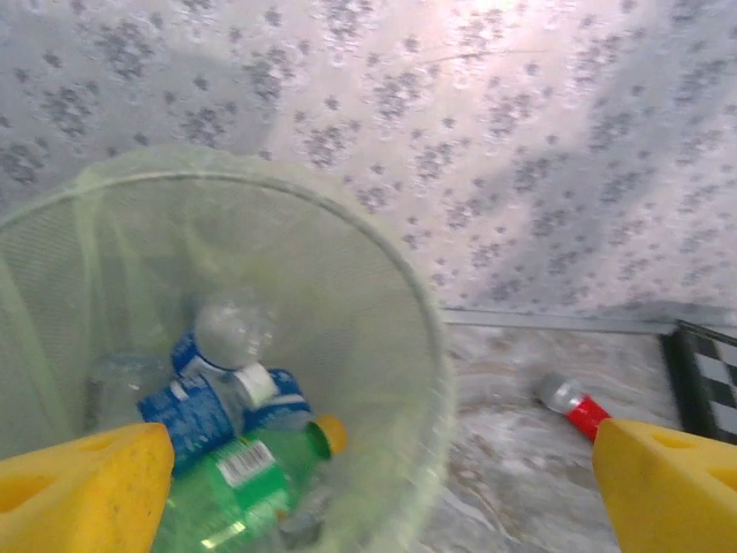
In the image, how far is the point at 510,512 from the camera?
479 millimetres

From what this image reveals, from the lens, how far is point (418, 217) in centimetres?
53.4

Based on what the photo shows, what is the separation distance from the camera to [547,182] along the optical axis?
1.682 ft

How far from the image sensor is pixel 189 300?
371 millimetres

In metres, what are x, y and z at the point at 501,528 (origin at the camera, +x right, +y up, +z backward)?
(0.133, -0.261, -0.466)

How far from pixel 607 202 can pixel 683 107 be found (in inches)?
4.92

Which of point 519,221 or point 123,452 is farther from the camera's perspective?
point 519,221

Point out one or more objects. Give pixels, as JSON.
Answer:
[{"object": "green bottle", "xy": [242, 478]}]

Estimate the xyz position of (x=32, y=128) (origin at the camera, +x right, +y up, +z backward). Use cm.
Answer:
(-31.2, 13.6, -40.8)

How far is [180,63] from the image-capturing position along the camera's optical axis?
0.379 meters

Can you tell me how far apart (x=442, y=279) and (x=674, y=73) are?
1.112 ft

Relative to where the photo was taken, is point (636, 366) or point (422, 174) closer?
point (422, 174)

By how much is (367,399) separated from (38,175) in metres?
0.399

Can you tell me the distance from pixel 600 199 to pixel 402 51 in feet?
1.011

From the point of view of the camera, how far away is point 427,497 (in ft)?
0.630

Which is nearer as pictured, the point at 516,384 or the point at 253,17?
the point at 253,17

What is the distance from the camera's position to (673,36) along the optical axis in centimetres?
40.0

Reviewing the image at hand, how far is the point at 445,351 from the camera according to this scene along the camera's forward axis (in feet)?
0.810
